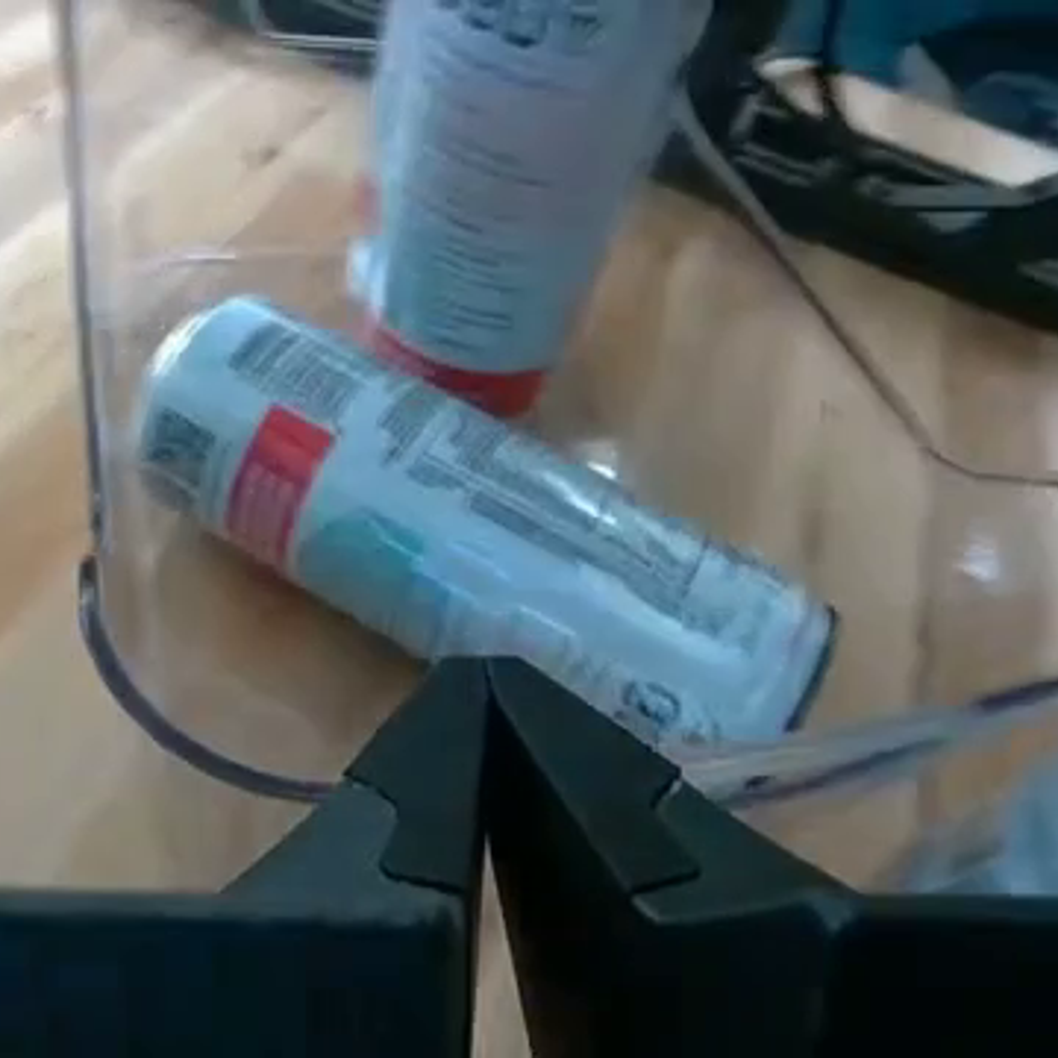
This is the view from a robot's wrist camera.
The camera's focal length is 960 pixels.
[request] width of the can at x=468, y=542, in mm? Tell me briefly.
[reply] 53 mm or so.
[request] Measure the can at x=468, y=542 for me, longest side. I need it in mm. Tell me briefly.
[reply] I'd say 151 mm.
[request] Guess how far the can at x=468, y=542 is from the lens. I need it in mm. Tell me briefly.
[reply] Its depth is about 195 mm.
